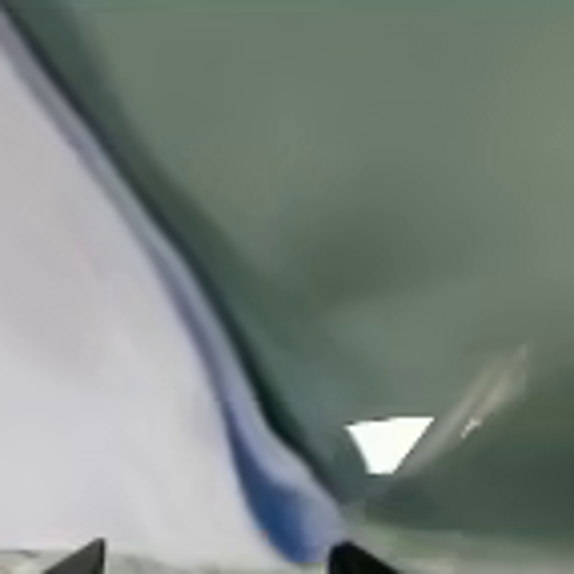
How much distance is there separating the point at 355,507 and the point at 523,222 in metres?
0.08

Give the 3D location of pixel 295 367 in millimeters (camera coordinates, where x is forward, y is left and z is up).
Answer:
(168, -1, -15)

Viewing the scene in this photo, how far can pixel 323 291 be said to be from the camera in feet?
0.51

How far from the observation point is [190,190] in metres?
0.16

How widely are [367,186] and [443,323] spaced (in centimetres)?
2.5

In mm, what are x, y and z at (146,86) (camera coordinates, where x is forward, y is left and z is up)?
(150, 23, 32)

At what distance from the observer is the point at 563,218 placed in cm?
12.2

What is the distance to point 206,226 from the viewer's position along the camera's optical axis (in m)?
0.16

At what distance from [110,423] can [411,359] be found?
89mm

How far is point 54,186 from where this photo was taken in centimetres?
17.7

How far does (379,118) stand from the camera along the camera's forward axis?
13.0cm

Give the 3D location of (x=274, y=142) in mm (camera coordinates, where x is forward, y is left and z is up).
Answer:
(142, 2, 22)

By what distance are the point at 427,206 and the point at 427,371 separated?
3.1 centimetres

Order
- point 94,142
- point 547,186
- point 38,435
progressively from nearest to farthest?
point 547,186
point 94,142
point 38,435

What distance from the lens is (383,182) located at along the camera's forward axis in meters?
0.14

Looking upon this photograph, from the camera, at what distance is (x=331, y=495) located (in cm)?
18.4

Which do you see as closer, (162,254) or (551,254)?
(551,254)

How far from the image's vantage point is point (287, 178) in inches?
5.67

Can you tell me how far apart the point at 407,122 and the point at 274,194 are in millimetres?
27

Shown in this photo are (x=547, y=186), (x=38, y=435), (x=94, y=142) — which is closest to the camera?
(x=547, y=186)

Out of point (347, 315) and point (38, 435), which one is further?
point (38, 435)

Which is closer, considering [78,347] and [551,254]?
[551,254]

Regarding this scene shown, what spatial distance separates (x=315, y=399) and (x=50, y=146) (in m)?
0.07
